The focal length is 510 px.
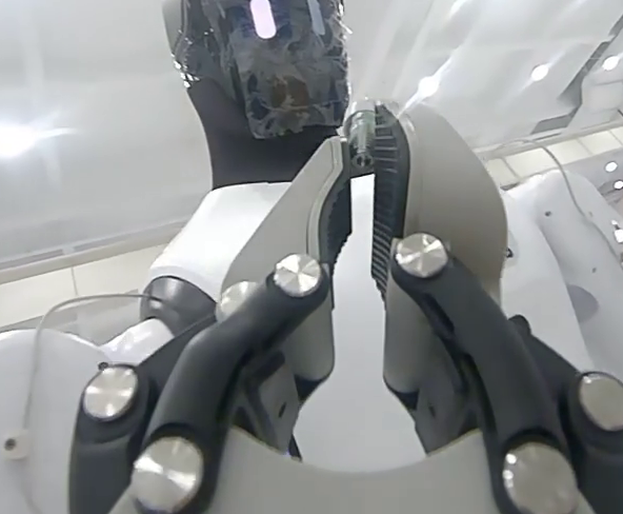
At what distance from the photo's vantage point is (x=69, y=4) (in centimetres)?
325.8

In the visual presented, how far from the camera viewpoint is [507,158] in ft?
21.393

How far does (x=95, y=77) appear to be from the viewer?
3795mm

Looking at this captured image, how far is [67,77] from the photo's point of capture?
3.727m

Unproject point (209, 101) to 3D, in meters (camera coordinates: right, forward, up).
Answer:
(-0.085, 0.423, 0.133)

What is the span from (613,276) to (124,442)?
54.0cm

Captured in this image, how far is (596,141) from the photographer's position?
6571 millimetres

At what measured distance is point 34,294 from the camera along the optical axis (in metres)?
5.061

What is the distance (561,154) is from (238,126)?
724.8 cm

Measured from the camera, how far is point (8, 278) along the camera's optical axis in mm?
5065

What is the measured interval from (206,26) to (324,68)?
10.6cm

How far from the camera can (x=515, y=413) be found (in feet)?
0.229

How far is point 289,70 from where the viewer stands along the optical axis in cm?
40.4

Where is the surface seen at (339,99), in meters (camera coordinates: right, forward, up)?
(0.028, 0.425, 0.136)

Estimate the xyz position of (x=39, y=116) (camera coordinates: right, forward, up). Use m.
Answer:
(-2.154, 3.931, 1.094)
